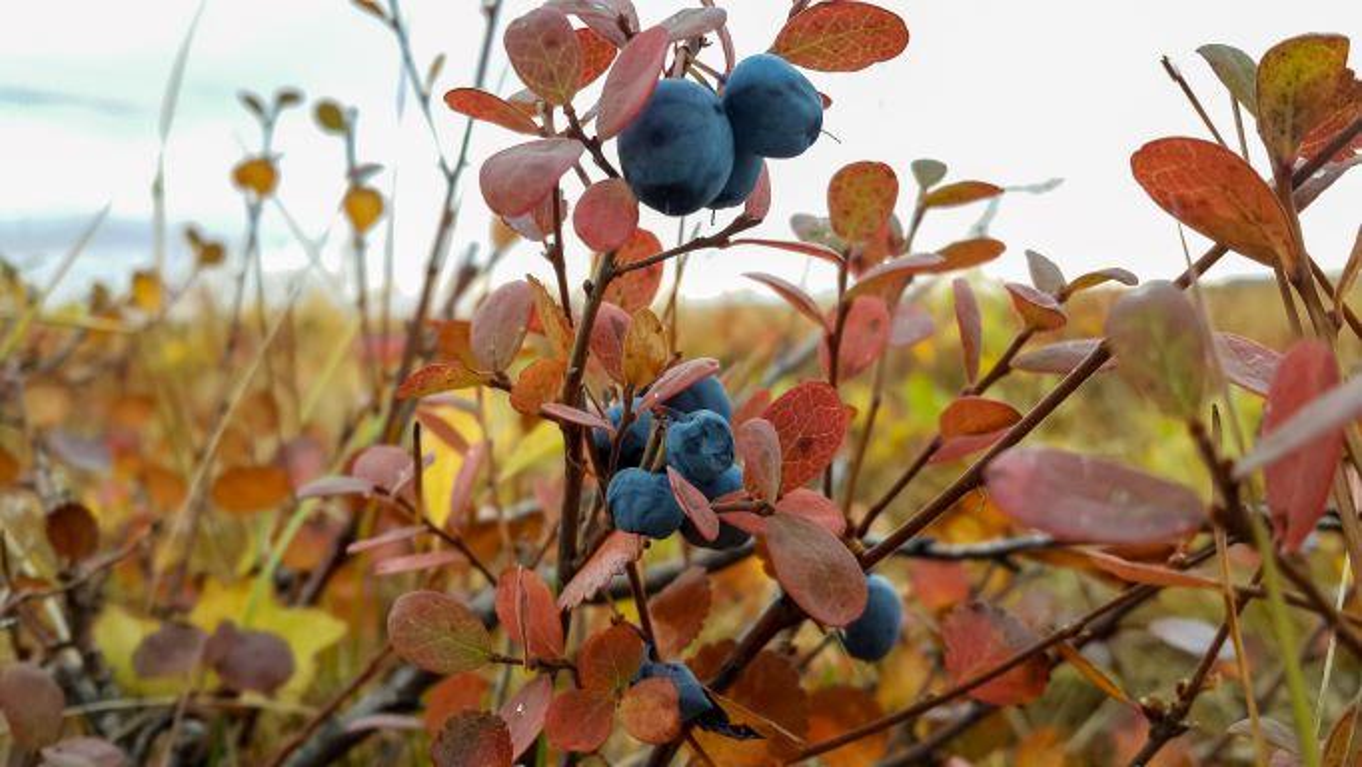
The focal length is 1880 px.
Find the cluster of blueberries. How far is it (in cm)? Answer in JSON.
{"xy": [713, 478], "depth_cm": 15.0}
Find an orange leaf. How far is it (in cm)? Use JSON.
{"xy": [1215, 196], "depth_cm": 14.3}
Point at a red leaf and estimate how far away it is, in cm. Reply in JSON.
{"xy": [1091, 498], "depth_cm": 11.3}
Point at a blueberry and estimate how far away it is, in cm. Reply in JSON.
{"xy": [678, 148], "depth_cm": 13.8}
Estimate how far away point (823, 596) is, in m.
0.147
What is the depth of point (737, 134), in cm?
14.5
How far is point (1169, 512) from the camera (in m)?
0.112
